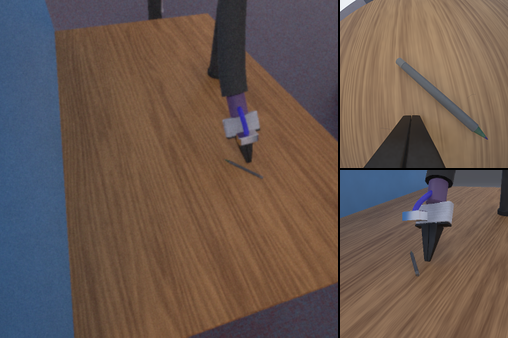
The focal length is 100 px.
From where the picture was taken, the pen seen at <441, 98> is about 92 mm away.
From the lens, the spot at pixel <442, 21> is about 135 mm away.
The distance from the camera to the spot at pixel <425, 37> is 130 mm.
